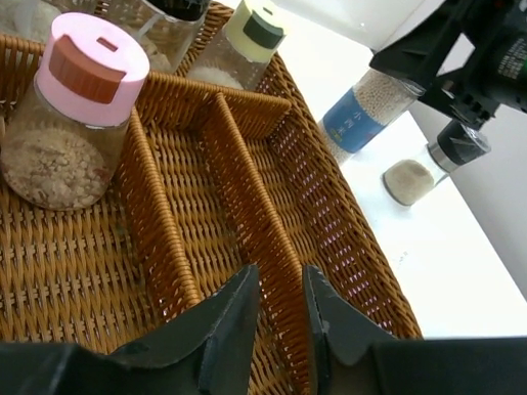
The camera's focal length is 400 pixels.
Q: Check which of the shaker at pixel x=235, y=57 and the pink-capped bottle at pixel x=66, y=132 is farther from the camera.
A: the shaker
Q: Okay, and how long is the pink-capped bottle at pixel x=66, y=132?
A: 11.6 centimetres
